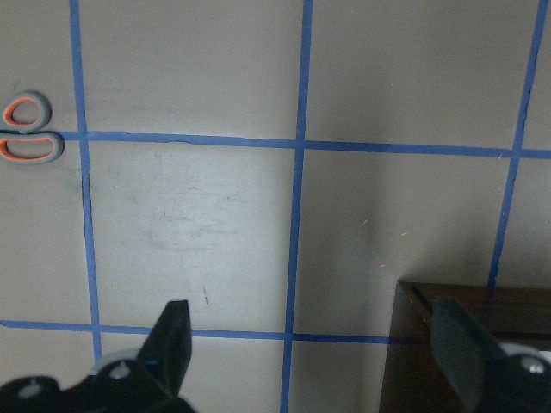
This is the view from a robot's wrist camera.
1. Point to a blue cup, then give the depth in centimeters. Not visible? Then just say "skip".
skip
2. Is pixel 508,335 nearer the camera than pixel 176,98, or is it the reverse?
pixel 508,335
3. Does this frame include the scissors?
yes
